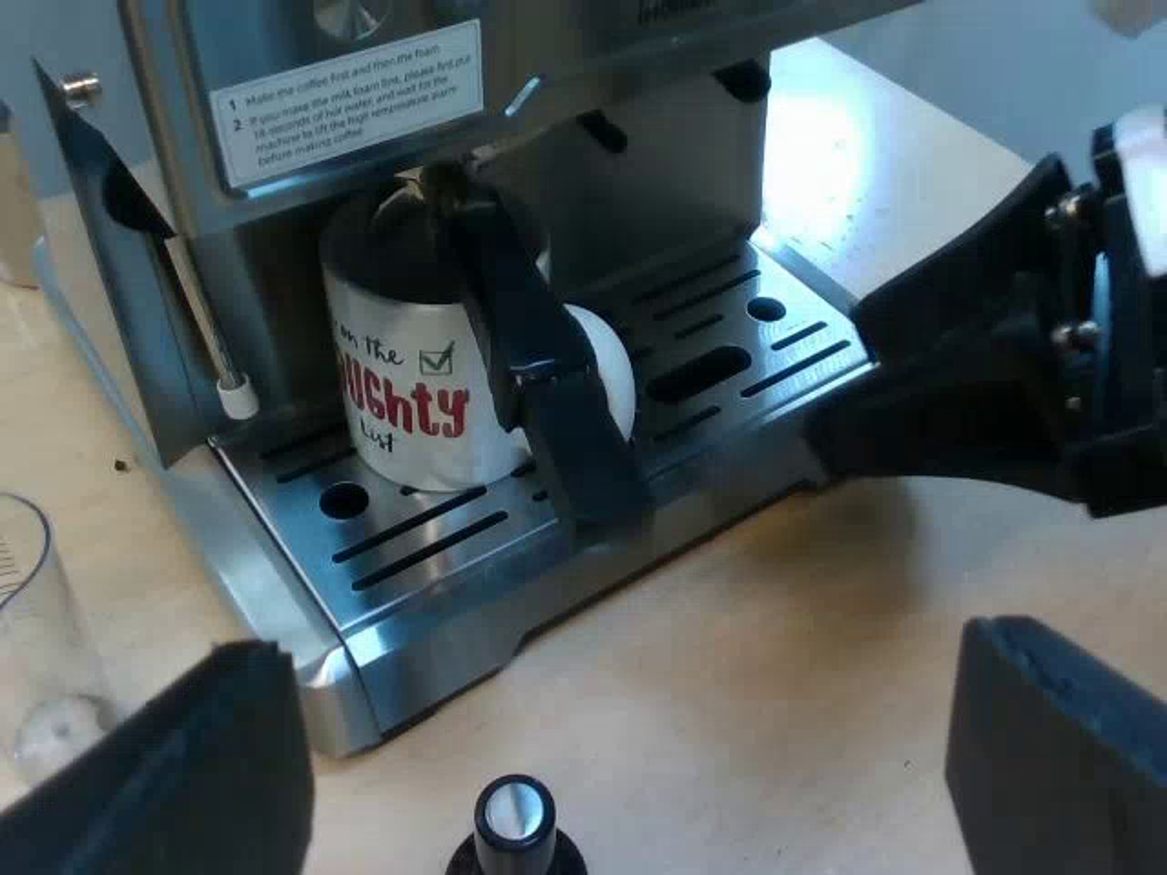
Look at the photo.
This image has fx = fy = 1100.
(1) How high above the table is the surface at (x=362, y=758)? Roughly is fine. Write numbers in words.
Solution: Zero centimetres
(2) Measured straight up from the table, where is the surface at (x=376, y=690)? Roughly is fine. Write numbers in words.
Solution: Four centimetres
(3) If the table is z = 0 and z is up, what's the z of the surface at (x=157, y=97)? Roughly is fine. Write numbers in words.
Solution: Twenty-six centimetres
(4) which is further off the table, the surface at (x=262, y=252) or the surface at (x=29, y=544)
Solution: The surface at (x=262, y=252)
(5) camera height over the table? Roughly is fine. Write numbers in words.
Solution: Thirty-nine centimetres
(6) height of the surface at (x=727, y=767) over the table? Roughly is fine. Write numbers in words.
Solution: Zero centimetres
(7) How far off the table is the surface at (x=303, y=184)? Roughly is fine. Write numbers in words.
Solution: Twenty-three centimetres
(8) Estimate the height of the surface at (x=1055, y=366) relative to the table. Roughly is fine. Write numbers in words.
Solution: Twenty-one centimetres
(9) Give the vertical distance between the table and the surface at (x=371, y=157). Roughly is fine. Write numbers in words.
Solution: Twenty-three centimetres
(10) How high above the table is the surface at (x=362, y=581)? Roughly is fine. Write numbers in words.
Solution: Five centimetres
